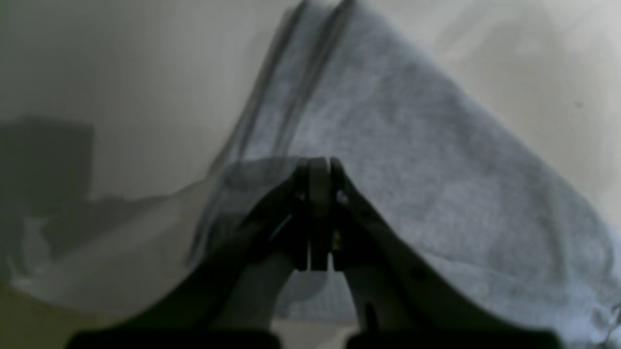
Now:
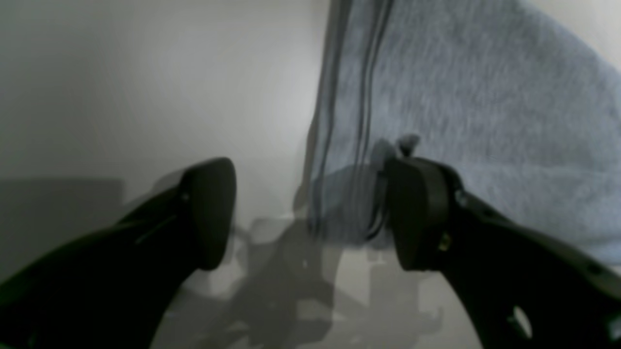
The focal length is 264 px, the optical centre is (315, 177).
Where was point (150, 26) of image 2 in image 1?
out of view
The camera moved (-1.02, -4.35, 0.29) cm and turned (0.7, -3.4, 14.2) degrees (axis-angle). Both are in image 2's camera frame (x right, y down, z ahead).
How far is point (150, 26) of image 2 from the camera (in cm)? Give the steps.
Match in image 1: out of view, so can't triangulate
Depth: about 10.5 cm
